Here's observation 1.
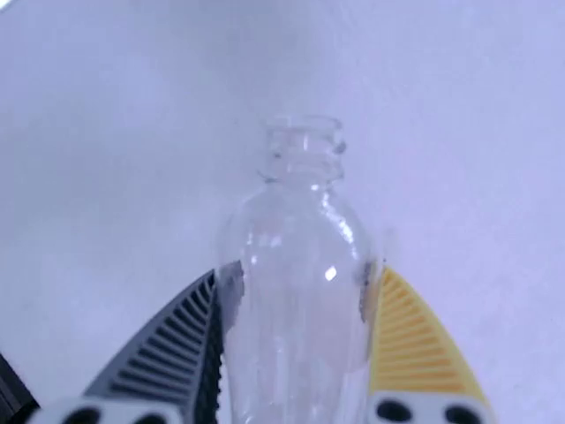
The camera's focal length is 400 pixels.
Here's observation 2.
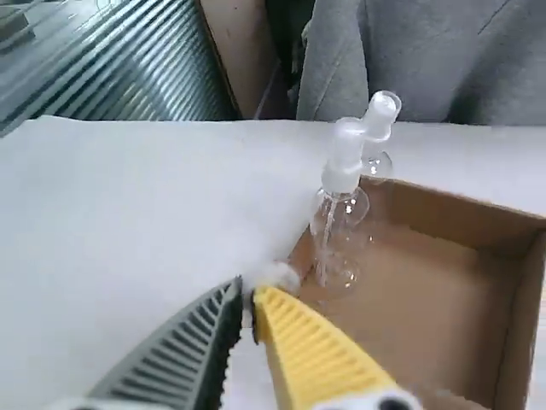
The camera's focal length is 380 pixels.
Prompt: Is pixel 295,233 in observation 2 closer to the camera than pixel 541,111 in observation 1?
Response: no

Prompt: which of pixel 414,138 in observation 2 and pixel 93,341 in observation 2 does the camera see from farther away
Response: pixel 414,138 in observation 2

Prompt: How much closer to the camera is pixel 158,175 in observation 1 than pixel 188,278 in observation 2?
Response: 10.2 centimeters

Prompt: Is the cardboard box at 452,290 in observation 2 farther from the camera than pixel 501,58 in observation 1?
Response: yes

